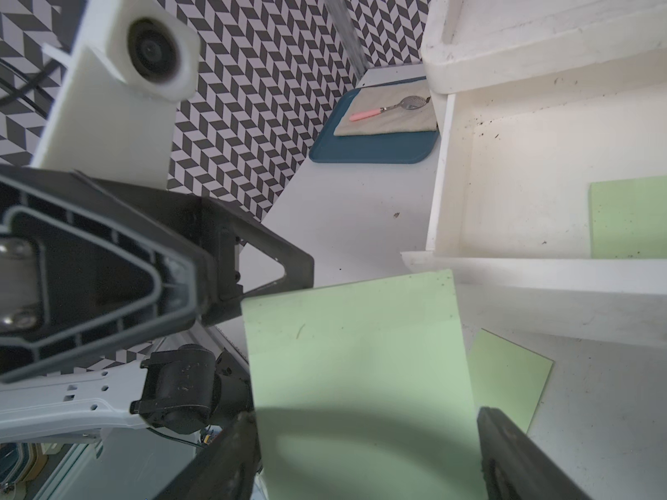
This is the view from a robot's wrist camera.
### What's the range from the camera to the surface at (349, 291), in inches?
Around 3.9 in

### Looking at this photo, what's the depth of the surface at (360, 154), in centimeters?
Around 56.0 cm

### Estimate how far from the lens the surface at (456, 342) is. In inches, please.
Around 3.7 in

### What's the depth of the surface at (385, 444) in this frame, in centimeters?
Around 8.7 cm

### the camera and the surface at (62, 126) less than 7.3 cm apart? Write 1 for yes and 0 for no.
0

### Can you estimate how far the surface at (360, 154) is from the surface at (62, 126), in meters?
Around 0.494 m

